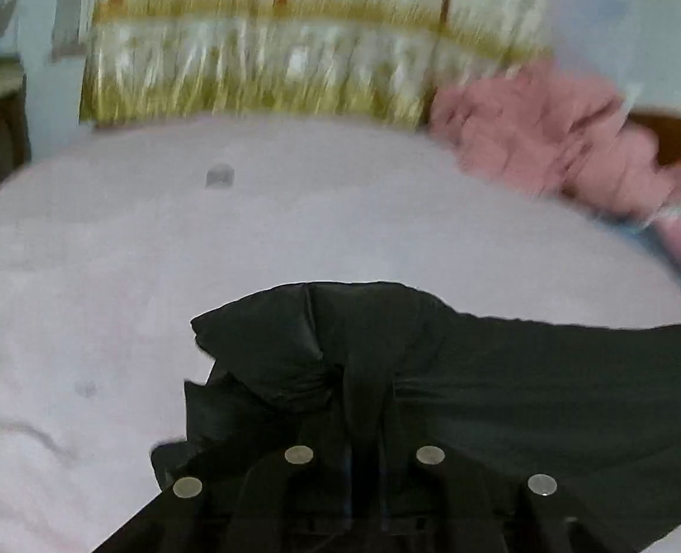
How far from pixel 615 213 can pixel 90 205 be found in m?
1.121

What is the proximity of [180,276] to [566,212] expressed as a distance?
2.700 feet

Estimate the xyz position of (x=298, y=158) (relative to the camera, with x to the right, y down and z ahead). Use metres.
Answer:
(-0.094, -0.256, 0.755)

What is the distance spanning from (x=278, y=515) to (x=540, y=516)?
0.053 metres

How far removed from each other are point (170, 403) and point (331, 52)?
1.066m

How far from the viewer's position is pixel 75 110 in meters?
0.926

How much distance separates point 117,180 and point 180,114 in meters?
0.523

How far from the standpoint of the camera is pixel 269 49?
0.950m

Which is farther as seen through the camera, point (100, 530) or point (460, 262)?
point (460, 262)

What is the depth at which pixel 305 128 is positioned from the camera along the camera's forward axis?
0.981m

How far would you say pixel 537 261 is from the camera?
51.9 cm

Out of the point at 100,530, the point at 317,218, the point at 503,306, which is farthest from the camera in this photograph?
the point at 317,218

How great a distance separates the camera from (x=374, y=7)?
33.46 inches

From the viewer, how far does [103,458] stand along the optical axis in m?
0.198

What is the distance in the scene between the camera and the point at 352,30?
2.980 ft

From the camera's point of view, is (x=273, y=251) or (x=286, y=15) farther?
(x=286, y=15)

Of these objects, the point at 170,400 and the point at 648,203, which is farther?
the point at 648,203

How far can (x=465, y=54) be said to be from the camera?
97.9 cm

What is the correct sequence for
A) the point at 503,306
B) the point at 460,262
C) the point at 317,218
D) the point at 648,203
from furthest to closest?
the point at 648,203
the point at 317,218
the point at 460,262
the point at 503,306

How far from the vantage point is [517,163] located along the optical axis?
84.2cm

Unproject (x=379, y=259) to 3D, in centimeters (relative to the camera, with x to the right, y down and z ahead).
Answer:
(4.9, -2.1, 46.1)

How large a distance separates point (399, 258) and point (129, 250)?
0.357 meters

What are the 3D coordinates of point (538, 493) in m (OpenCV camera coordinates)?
(0.044, 0.048, 0.061)
